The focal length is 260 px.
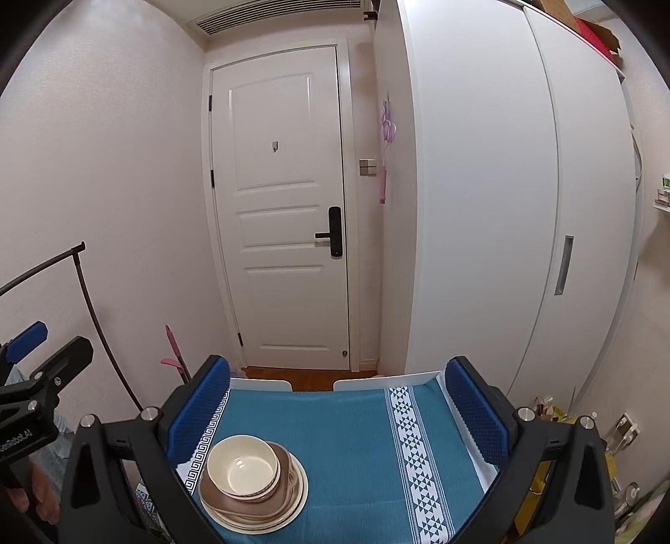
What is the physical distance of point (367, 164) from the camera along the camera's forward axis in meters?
1.28

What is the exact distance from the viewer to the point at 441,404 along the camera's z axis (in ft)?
1.89

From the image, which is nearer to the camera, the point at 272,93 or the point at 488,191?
the point at 488,191

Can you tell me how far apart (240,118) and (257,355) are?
1.66 metres

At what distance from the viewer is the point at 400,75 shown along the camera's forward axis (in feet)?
1.57

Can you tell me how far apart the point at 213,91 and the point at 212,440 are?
175.6 cm

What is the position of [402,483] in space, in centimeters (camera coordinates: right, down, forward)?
(12.9, 39.3, 39.1)

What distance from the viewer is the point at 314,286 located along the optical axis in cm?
162.1

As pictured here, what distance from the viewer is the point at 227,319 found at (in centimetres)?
174.1

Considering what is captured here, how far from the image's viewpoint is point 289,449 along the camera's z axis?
0.48 m

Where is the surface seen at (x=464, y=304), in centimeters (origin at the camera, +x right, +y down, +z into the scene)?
(37.4, 5.3, 69.4)

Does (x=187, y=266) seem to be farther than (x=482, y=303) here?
Yes

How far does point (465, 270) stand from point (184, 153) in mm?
1470

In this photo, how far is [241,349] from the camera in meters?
1.86

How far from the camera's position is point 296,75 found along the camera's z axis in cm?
107.0

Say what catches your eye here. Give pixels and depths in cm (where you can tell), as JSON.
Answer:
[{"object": "cream bowl", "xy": [243, 465]}, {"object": "teal tablecloth", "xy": [343, 435], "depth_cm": 51.9}]

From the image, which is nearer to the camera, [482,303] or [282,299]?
[482,303]

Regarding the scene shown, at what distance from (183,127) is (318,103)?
77.5 centimetres
